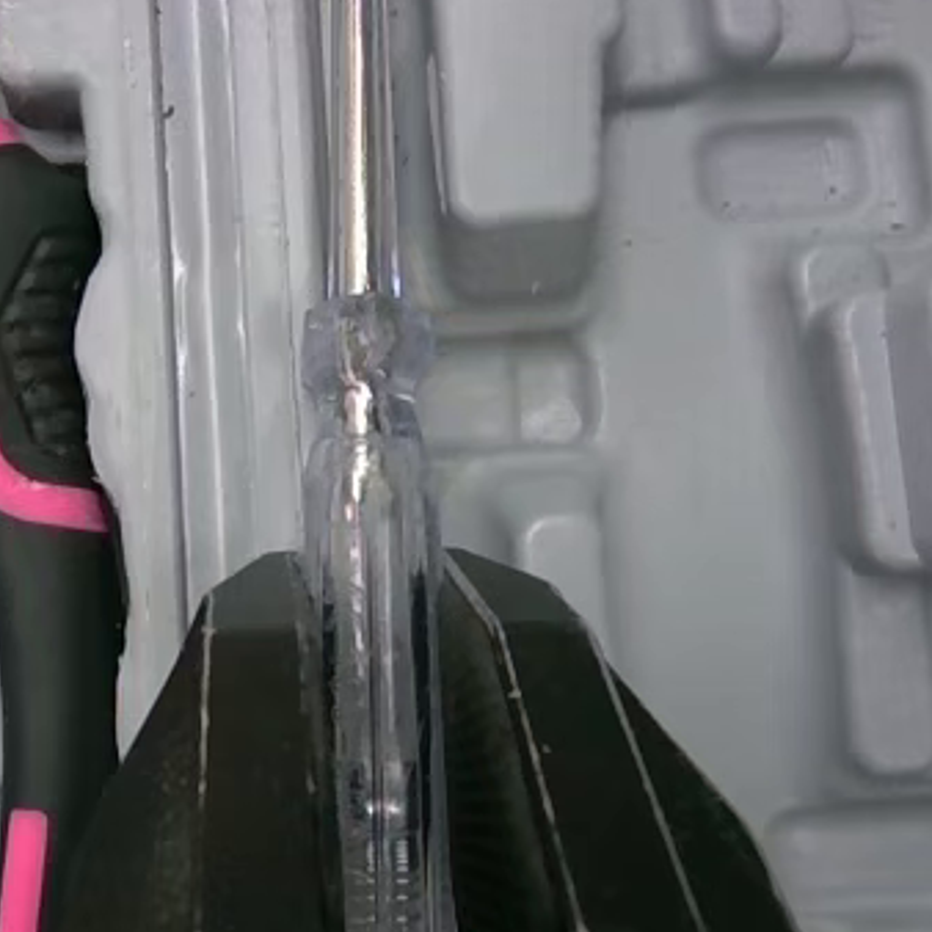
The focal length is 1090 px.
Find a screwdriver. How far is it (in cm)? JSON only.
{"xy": [368, 337], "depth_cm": 10.5}
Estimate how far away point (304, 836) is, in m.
0.062
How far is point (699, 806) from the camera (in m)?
0.066
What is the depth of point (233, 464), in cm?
11.1
